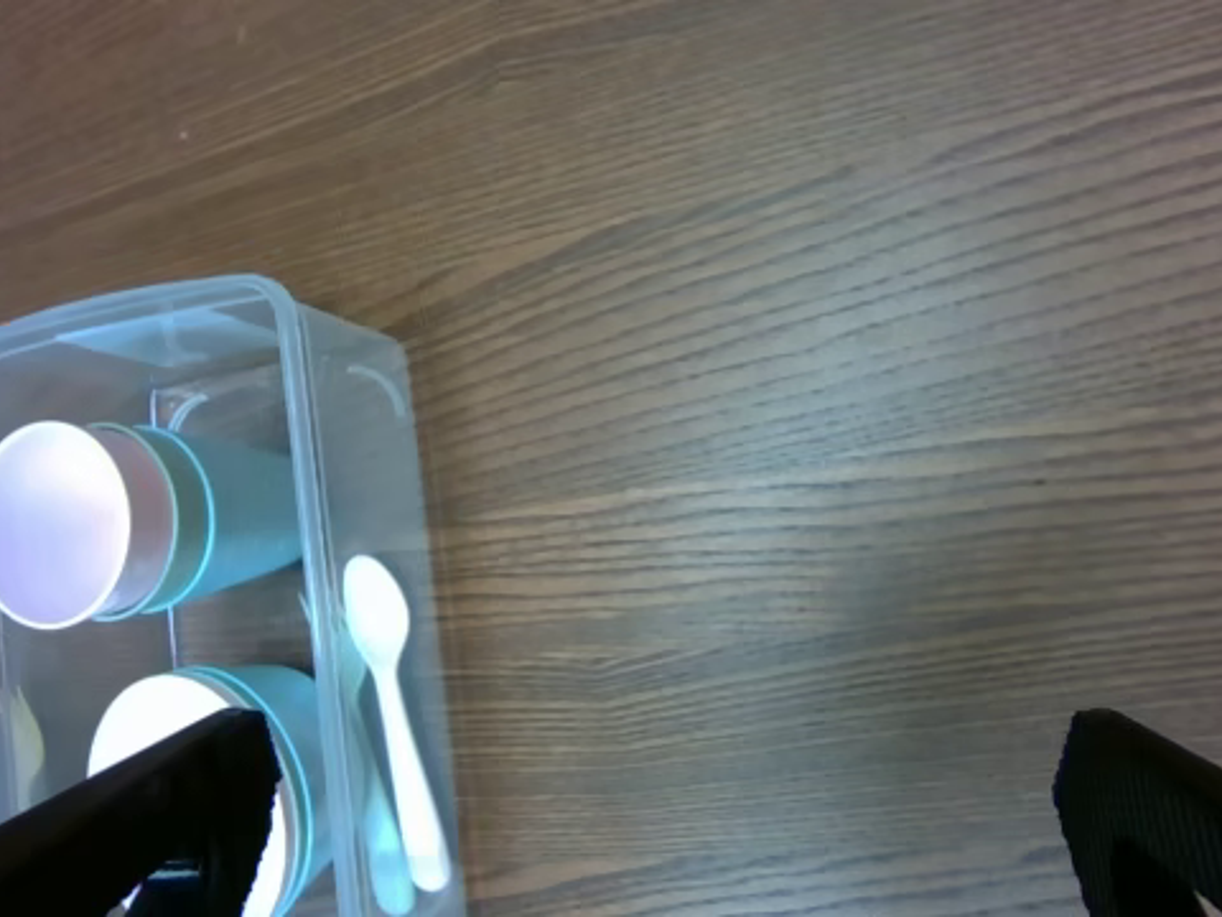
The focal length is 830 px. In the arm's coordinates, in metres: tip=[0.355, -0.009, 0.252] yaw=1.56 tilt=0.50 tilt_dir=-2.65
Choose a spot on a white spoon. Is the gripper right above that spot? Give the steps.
White spoon: pixel (375, 602)
Going straight down, the gripper lands at: (816, 545)
Error right in the picture: about -0.196 m
Error up in the picture: about -0.030 m
Picture right, in the arm's axes = (cos(yaw), sin(yaw)) = (cos(1.56), sin(1.56)) = (0.011, 1.000)
Picture up, in the arm's axes = (-sin(yaw), cos(yaw)) = (-1.000, 0.011)
Move = error right * picture right + error up * picture up = -0.196 * (0.011, 1.000) + (-0.030) * (-1.000, 0.011) = (0.028, -0.196) m
Target = tip + move = (0.355, -0.009) + (0.028, -0.196) = (0.383, -0.205) m
Distance to move = sqrt(0.028^2 + (-0.196)^2) = 0.198 m
Lined up (within 0.02 m)? 0.198 >= 0.02, so no
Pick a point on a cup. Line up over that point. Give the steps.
Cup: pixel (70, 513)
Going straight down, the gripper lands at: (816, 545)
Error right in the picture: about -0.257 m
Error up in the picture: about 0.014 m
Picture right, in the arm's axes = (cos(yaw), sin(yaw)) = (cos(1.56), sin(1.56)) = (0.011, 1.000)
Picture up, in the arm's axes = (-sin(yaw), cos(yaw)) = (-1.000, 0.011)
Move = error right * picture right + error up * picture up = -0.257 * (0.011, 1.000) + 0.014 * (-1.000, 0.011) = (-0.017, -0.257) m
Target = tip + move = (0.355, -0.009) + (-0.017, -0.257) = (0.338, -0.266) m
Distance to move = sqrt((-0.017)^2 + (-0.257)^2) = 0.258 m
Lined up to begin with (within 0.02 m)? 0.258 >= 0.02, so no
